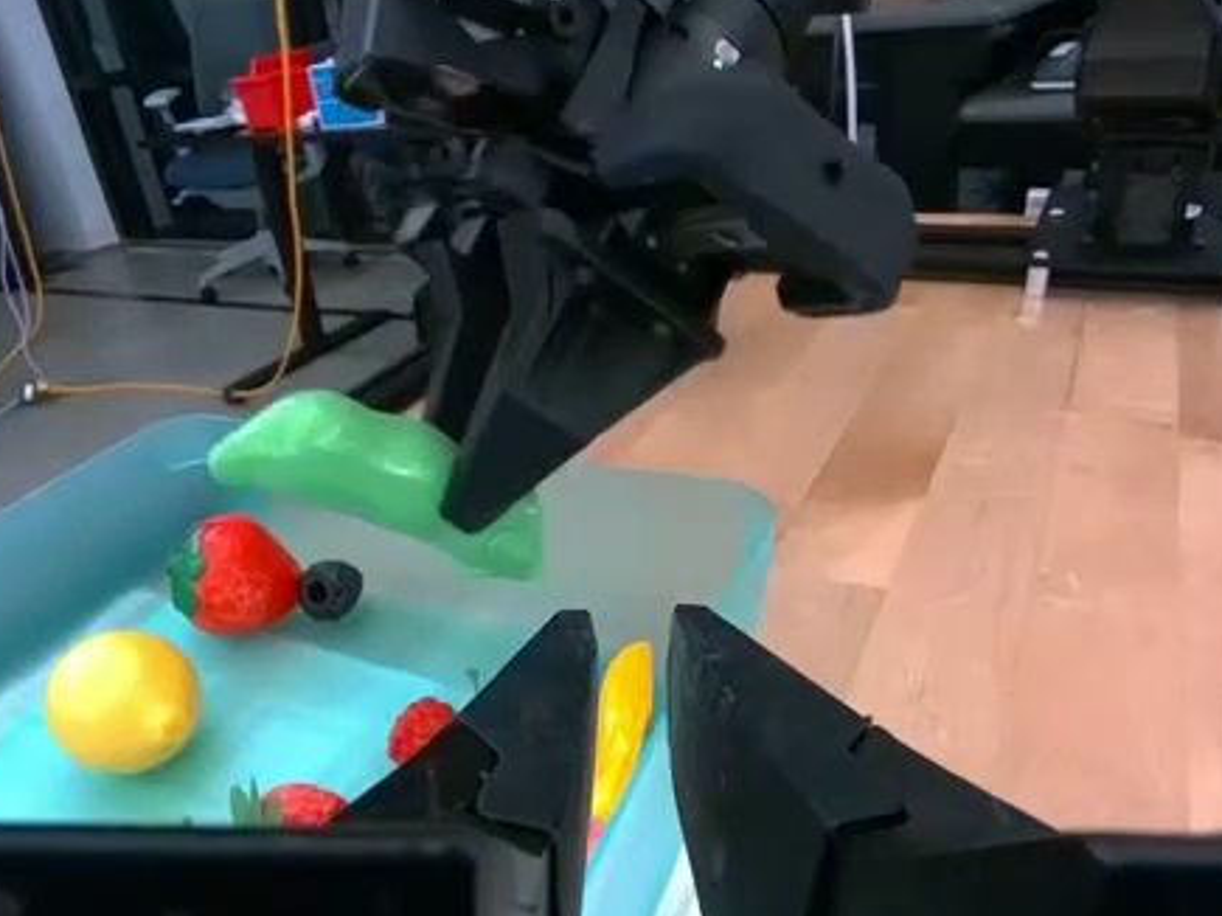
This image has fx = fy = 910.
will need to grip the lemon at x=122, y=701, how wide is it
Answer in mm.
I'd say 43 mm.

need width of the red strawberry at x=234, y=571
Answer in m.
0.042 m or so.

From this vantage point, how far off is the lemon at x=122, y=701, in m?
Close to 0.267 m.

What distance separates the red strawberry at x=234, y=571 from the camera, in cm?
32.9 cm, roughly.

